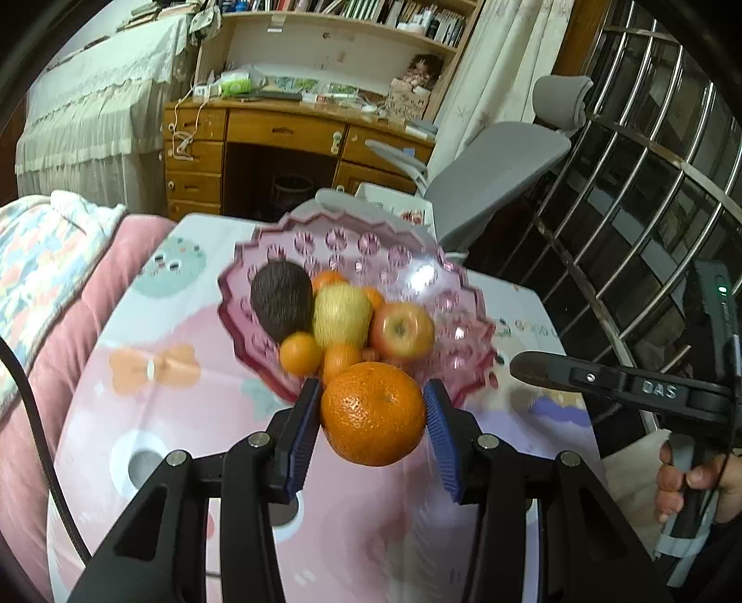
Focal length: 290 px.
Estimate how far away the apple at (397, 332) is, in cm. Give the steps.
Real size: about 5.8 cm
Opposite edges: (371, 330), (434, 336)
Size in the image = sqrt((434 - 371)^2 + (336 - 330)^2) = 63 px
Depth = focal length * real size / size in the image = 290 * 5.8 / 63 = 26.7 cm
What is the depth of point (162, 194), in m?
1.080
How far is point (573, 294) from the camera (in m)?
0.559
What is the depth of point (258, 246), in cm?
28.2
